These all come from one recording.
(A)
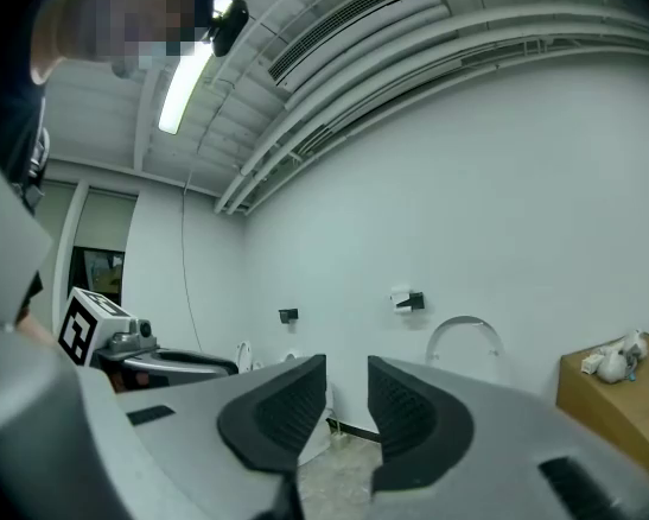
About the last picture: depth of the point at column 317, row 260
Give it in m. 1.55
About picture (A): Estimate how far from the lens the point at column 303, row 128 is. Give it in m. 1.37
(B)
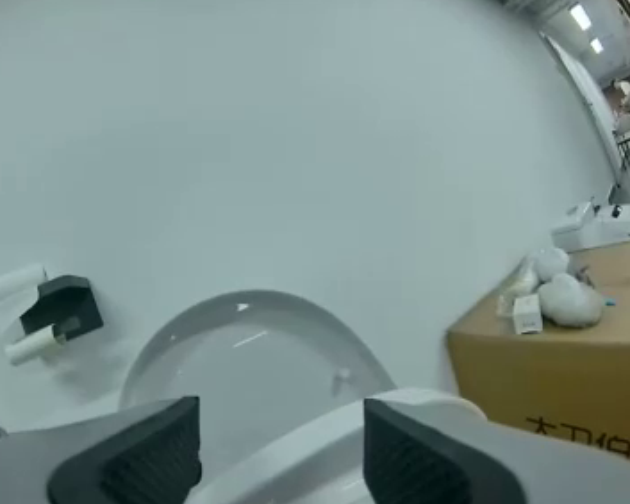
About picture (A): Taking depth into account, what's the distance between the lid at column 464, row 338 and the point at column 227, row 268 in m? 2.72
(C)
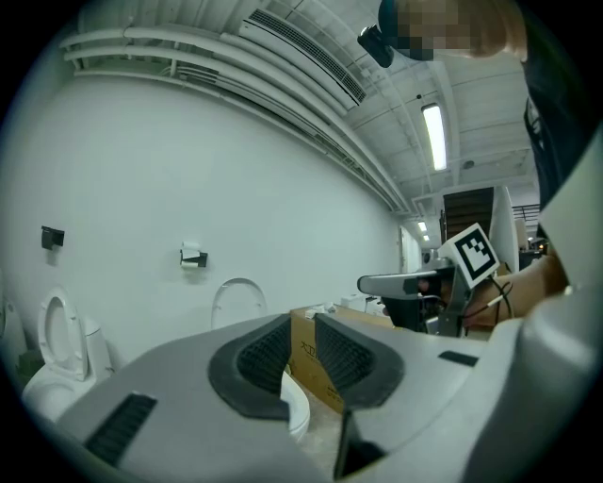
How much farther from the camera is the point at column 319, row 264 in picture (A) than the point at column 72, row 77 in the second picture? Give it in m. 1.08
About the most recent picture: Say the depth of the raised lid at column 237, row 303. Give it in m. 0.79
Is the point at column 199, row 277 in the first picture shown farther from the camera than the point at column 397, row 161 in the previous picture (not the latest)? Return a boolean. true
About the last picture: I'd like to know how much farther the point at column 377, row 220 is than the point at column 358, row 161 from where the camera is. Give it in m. 0.92
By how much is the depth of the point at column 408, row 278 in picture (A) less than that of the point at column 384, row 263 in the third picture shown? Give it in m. 1.79
